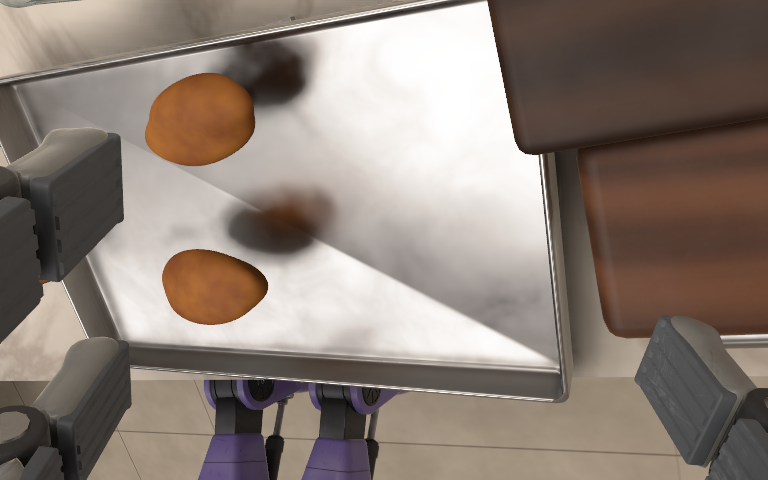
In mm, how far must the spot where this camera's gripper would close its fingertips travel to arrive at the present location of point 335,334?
378

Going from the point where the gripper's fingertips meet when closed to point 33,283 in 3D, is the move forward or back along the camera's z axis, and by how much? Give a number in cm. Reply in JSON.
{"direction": "back", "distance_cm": 4.8}

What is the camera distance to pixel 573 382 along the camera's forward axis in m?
1.351

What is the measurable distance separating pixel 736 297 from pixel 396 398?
1.351 meters

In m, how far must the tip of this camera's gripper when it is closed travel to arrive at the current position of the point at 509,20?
0.138

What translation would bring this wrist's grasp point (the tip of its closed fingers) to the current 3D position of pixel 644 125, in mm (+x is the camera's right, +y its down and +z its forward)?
(95, -61, 79)

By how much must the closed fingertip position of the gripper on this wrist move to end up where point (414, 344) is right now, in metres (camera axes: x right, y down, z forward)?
(0.022, 0.065, 0.345)

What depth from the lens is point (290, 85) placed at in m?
0.436

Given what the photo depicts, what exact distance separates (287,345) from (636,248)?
35.2 cm

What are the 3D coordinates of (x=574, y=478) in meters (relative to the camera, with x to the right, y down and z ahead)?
(0.444, 0.555, 1.448)

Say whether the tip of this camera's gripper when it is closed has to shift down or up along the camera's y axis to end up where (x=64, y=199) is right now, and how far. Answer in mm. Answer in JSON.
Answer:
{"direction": "up", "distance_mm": 25}

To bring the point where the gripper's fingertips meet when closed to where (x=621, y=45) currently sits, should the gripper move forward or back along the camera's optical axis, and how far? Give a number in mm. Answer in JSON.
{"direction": "forward", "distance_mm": 71}

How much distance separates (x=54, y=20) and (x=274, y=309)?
303mm

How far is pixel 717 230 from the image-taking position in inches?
10.05

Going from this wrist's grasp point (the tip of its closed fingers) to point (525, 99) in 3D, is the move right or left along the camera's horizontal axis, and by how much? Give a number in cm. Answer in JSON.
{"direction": "right", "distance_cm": 5.3}

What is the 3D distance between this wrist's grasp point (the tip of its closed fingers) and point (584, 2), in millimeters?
143

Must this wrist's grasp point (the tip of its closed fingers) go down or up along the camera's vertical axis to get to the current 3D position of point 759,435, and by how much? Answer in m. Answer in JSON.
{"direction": "down", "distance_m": 0.018}

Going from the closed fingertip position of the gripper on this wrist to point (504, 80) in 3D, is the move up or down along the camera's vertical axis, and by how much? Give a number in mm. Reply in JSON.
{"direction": "up", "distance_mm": 82}

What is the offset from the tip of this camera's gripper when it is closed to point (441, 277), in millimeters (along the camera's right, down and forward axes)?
(40, 9, 308)

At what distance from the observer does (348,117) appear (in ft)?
1.413
